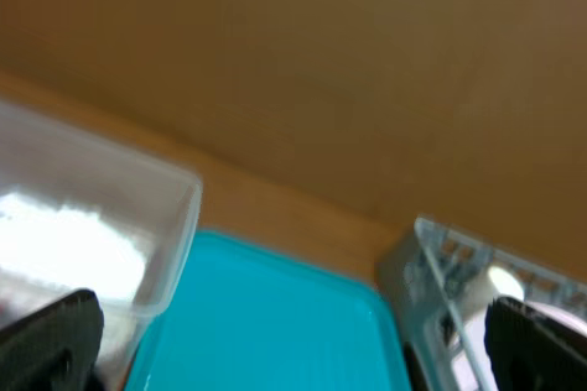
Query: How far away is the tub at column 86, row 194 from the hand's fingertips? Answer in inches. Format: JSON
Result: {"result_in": 16.2}
